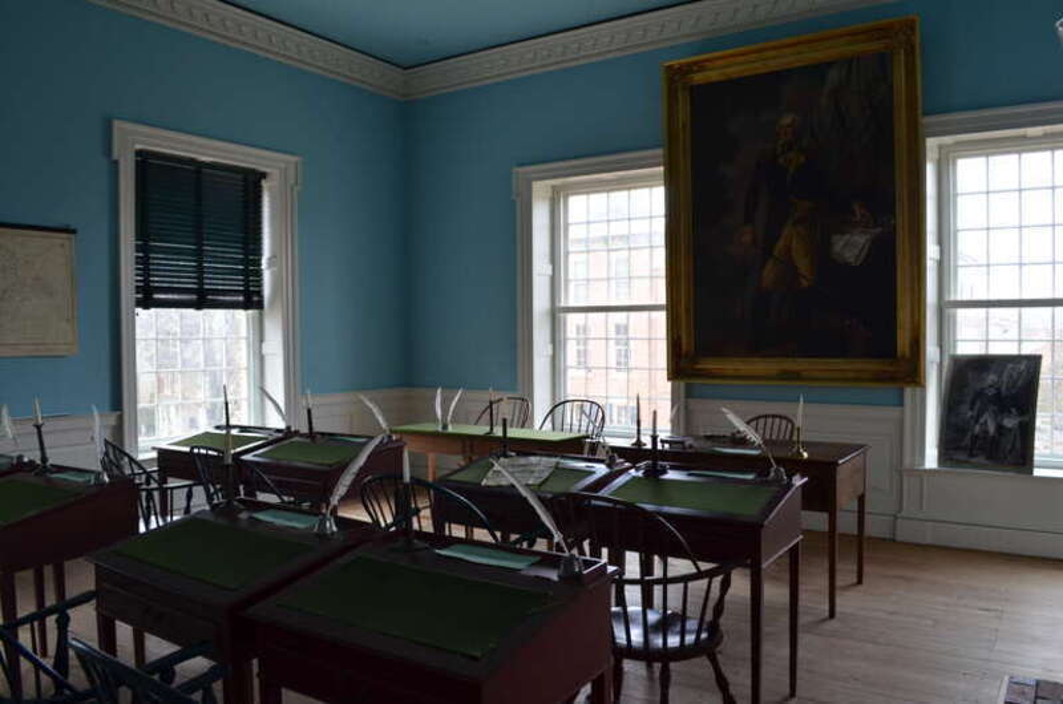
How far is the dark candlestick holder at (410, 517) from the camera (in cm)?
228.9
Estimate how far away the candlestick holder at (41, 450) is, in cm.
325.8
